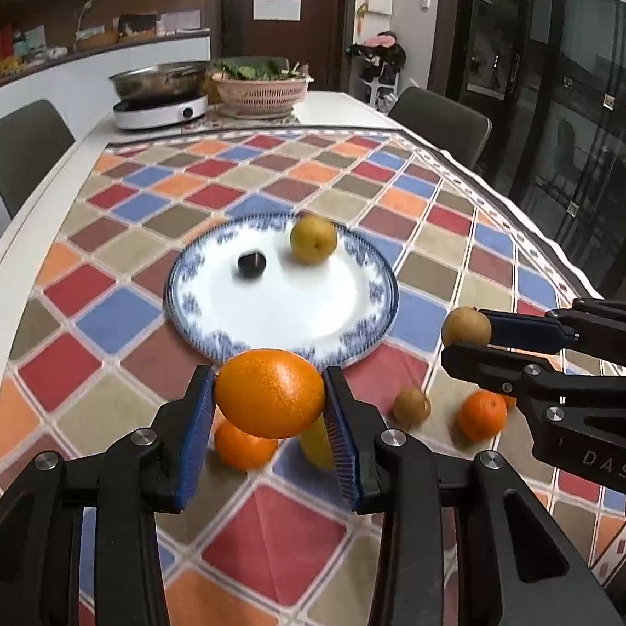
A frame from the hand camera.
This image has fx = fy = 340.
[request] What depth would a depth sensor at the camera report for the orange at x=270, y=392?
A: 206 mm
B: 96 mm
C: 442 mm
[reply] B
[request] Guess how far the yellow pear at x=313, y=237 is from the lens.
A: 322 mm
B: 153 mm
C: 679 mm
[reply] A
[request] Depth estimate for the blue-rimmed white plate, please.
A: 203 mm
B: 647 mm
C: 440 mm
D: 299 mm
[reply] D
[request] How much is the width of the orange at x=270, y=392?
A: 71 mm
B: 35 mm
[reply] B
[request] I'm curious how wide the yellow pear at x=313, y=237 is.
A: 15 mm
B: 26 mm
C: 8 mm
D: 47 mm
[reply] D
